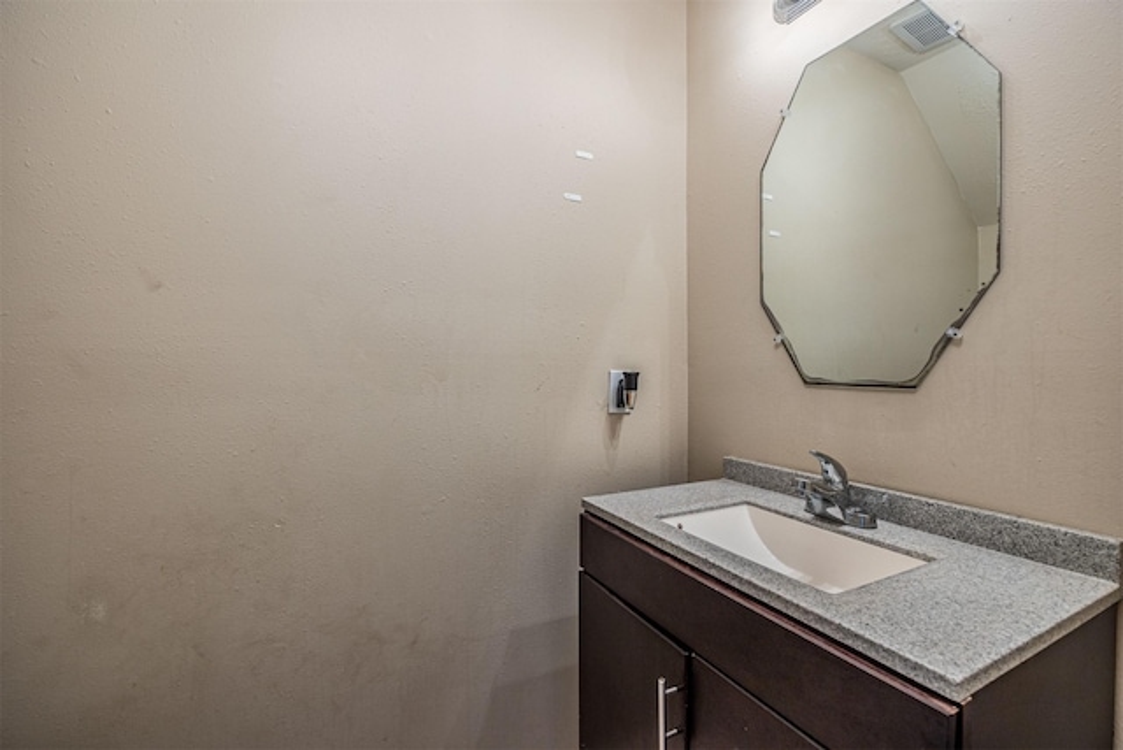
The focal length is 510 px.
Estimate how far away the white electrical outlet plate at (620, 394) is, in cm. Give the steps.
Opposite edges: (619, 369), (619, 414)
True span: about 13.9 cm
Apparent span = 414 - 369 = 45 px
Distance = focal length * true span / apparent span = 510 * 13.9 / 45 = 157.5 cm
